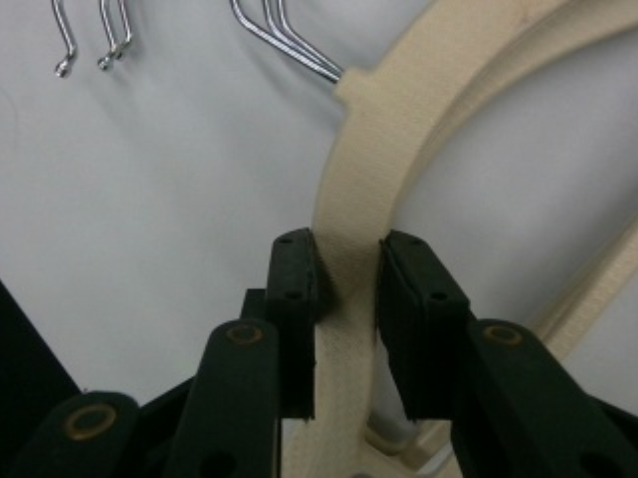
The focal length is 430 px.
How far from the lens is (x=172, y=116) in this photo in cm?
12.7

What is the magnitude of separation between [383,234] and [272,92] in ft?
0.187

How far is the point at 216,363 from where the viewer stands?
2.37 inches

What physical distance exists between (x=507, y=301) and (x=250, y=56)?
3.83 inches

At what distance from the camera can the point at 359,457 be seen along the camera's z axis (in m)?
0.105

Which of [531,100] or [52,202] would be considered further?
[52,202]

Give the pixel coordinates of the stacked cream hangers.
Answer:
(355,200)

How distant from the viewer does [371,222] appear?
0.090 m

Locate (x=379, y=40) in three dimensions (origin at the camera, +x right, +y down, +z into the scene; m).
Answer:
(0.016, -0.052, 0.114)

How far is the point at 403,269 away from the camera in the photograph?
8.1 centimetres

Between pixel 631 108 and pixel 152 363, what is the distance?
151 millimetres

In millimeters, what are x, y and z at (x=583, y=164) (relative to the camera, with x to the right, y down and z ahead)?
(66, -19, 110)

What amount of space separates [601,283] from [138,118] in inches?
5.30

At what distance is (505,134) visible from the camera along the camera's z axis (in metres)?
0.112

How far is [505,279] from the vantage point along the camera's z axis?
116mm

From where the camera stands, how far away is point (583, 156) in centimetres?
11.0

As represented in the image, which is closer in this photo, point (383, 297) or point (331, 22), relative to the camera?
point (383, 297)

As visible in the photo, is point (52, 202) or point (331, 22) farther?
point (52, 202)
